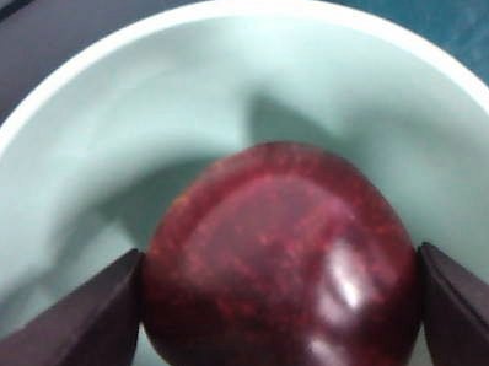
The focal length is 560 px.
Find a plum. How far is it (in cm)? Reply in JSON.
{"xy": [286, 280], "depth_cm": 10.2}
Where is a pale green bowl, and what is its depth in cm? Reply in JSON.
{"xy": [248, 12], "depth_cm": 11.6}
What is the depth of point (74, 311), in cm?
9.4
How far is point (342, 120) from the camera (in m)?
0.152
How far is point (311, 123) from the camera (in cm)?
15.7
